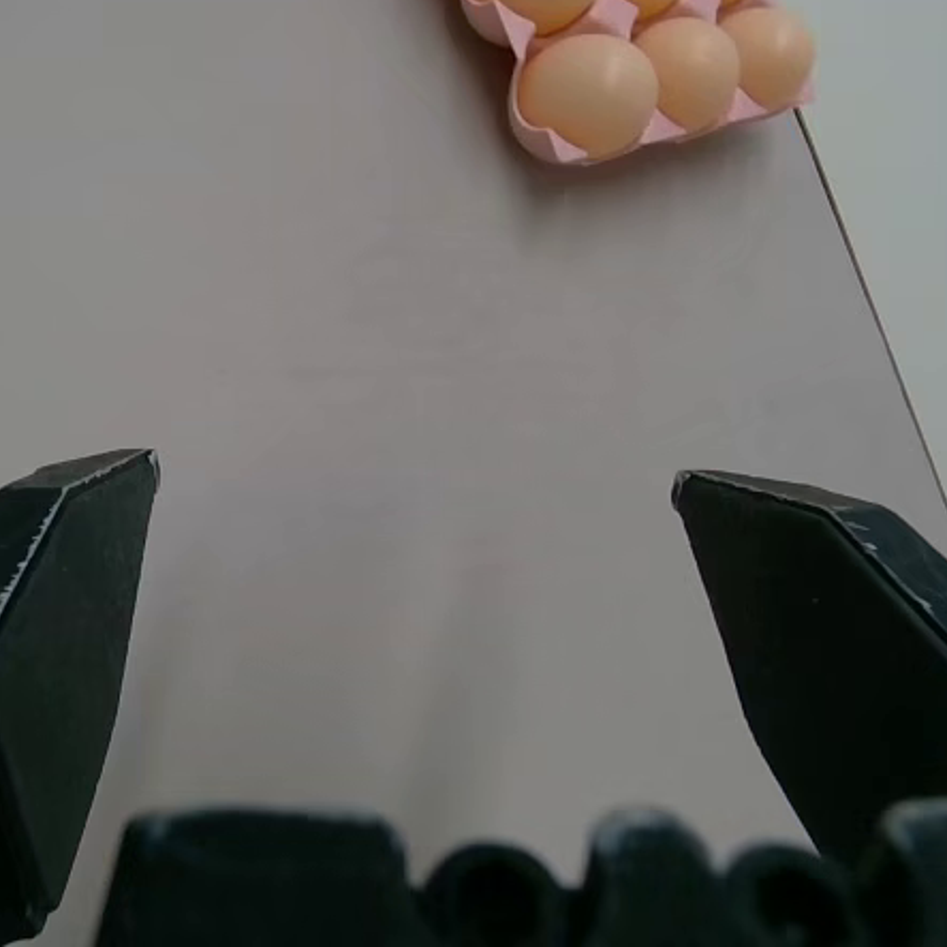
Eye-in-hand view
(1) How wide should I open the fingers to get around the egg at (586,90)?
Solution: 4.3cm
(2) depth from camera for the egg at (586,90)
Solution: 26.5cm
